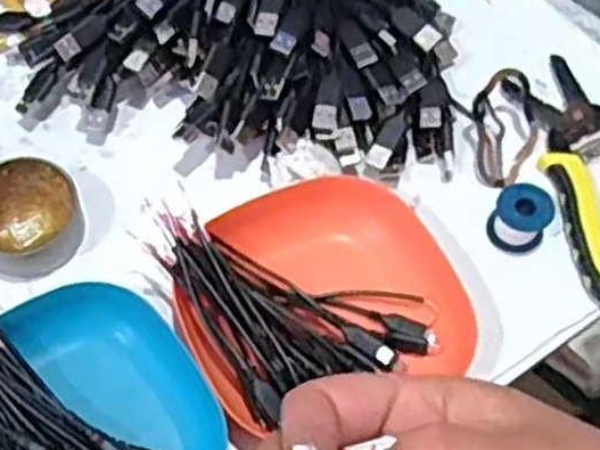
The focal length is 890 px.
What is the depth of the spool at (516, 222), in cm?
48.4
